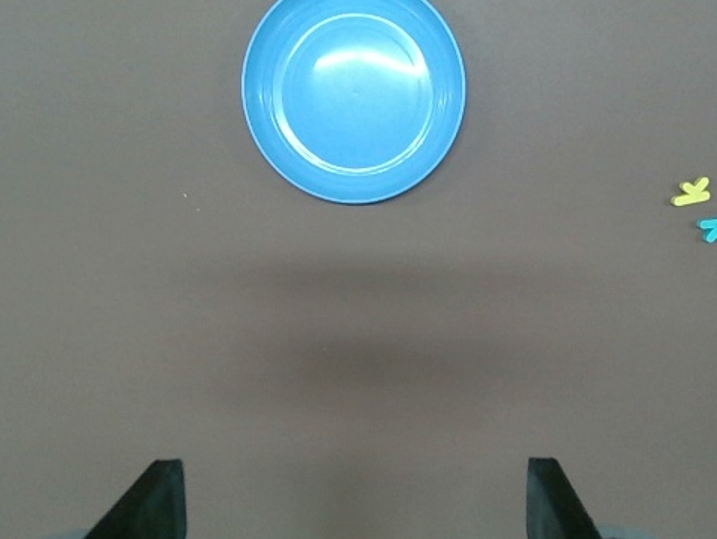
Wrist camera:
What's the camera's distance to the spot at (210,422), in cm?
In camera coordinates, the spot at (210,422) has a depth of 62.1 cm.

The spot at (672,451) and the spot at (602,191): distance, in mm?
A string stretched from the spot at (672,451) to the spot at (602,191) would measure 285 mm.

